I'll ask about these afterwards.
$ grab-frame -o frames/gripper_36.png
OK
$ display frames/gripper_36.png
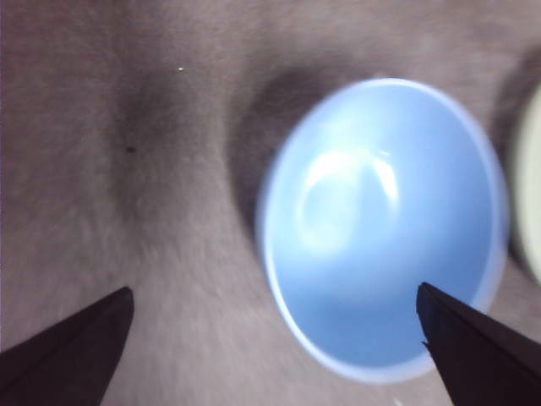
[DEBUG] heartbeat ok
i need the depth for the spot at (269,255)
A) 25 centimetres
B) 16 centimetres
B
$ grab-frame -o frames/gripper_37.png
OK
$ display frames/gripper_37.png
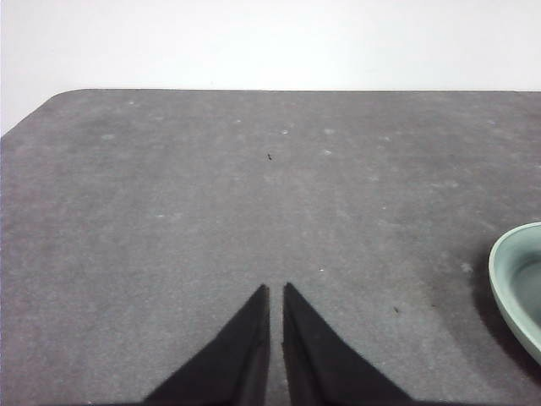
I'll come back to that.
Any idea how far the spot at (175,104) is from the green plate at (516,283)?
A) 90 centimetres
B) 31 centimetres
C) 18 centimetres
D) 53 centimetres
D
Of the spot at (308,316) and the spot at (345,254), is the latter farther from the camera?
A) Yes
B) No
A
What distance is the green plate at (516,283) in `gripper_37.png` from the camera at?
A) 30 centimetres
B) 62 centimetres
A
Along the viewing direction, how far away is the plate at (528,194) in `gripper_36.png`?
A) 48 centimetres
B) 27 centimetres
B
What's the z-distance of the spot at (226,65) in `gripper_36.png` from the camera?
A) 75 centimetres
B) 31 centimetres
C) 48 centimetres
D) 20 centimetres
D
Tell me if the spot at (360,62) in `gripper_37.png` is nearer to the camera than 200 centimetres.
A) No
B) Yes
B
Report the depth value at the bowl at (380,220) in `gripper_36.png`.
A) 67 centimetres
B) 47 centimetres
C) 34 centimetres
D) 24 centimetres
D
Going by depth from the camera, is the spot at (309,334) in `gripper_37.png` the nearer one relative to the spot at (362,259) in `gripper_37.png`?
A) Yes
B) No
A
